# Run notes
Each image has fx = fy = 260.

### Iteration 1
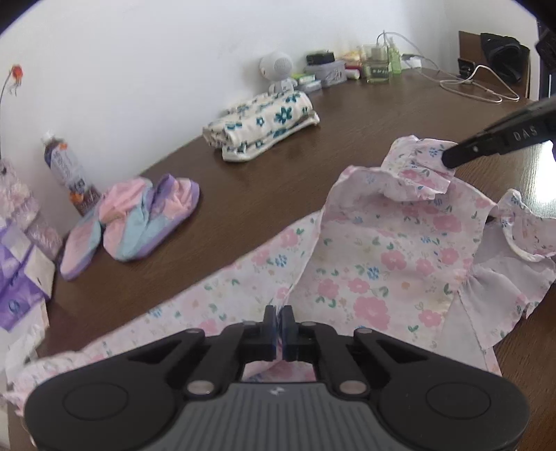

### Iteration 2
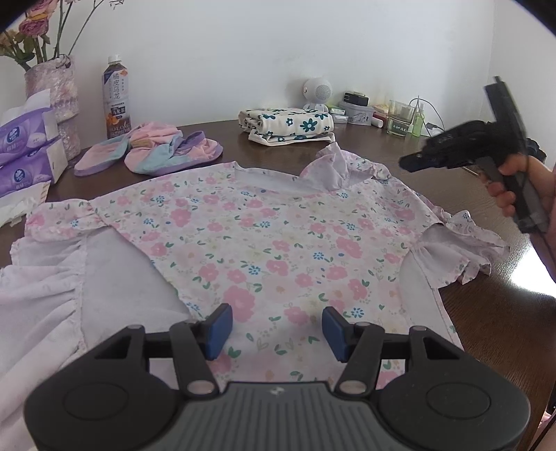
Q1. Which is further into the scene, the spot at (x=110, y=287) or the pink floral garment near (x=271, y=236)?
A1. pink floral garment near (x=271, y=236)

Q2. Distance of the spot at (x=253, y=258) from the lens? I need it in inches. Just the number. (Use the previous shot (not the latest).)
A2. 8.9

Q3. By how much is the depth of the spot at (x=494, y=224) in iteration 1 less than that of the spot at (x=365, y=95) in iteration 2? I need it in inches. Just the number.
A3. 20.2

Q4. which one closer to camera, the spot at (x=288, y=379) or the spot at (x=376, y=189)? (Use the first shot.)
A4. spot at (x=288, y=379)

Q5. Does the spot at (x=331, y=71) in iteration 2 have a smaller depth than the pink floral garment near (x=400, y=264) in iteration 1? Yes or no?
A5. No.

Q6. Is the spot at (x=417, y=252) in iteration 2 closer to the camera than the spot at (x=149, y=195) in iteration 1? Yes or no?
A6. Yes.

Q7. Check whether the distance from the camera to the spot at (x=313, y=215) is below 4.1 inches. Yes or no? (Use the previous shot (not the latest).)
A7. No.

